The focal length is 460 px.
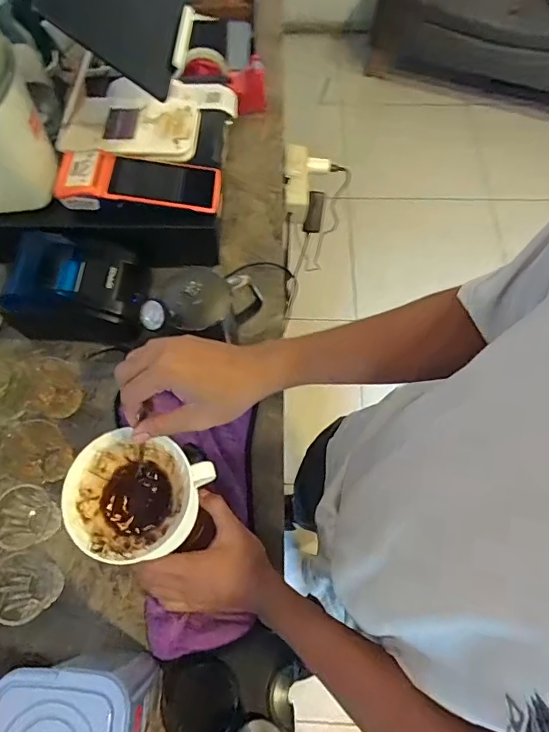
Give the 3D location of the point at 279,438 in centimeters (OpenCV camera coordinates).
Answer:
(0.4, 9.3, 60.7)

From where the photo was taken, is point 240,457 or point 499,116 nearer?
point 240,457

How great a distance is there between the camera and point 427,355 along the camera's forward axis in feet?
1.400

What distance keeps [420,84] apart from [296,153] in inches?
69.54

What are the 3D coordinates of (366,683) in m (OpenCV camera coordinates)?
(0.075, 0.265, 0.403)

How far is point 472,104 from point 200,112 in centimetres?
213.0

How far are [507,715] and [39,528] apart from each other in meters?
0.502

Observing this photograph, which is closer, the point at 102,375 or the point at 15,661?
the point at 15,661

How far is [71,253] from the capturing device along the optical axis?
0.628 m

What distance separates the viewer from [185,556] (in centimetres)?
48.5

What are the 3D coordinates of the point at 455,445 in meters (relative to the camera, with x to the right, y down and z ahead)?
(0.108, 0.047, 0.285)

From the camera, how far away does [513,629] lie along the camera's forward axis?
0.762 ft

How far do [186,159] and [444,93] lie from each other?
2135mm

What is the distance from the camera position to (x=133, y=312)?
62.0 centimetres

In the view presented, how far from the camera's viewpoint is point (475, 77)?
212.3cm

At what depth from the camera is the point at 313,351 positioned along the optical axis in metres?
0.424

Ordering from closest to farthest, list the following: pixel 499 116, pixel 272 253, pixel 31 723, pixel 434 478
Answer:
1. pixel 434 478
2. pixel 31 723
3. pixel 272 253
4. pixel 499 116

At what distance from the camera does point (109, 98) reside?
0.675 metres

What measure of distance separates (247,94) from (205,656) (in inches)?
34.64

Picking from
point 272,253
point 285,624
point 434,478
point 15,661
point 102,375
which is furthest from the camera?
point 272,253

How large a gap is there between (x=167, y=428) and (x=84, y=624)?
0.311m

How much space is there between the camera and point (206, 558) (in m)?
0.490

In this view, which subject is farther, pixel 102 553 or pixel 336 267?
pixel 336 267
